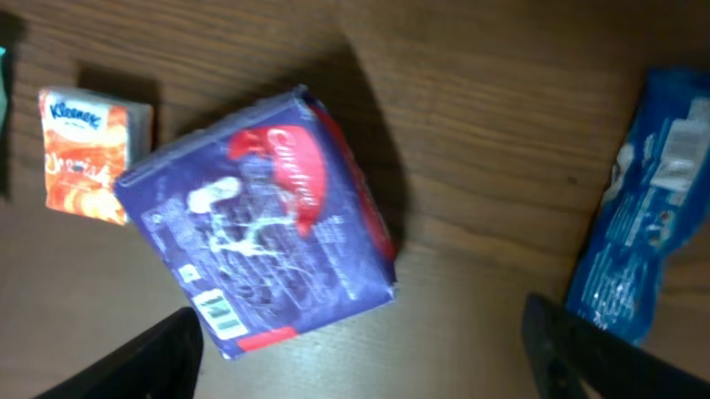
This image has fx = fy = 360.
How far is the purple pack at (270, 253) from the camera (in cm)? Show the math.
Real size ≈ 12.2 cm
Edge pixels: (211, 126), (307, 330)
Size in pixels = √((307 - 211)² + (330 - 126)²) = 225 px
Distance from the camera = focal length · real size / size in pixels = 360 · 12.2 / 225 = 19.5 cm
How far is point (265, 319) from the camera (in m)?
0.203
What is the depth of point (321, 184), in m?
0.175
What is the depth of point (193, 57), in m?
0.215
